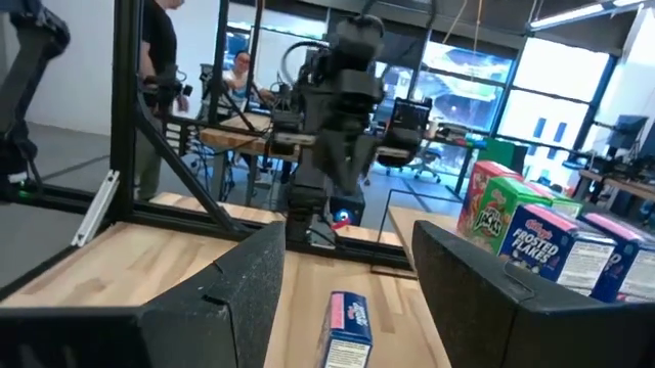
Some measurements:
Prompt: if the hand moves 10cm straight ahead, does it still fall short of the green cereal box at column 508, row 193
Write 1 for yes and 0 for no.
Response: 1

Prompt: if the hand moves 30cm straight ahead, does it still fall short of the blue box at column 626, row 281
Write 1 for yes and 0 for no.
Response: 0

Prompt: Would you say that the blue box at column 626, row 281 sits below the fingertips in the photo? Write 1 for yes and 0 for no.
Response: 1

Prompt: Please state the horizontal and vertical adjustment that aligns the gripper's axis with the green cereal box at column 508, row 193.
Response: 8.3in right, then 4.0in down

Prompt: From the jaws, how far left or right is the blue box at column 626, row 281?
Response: 9.9in right

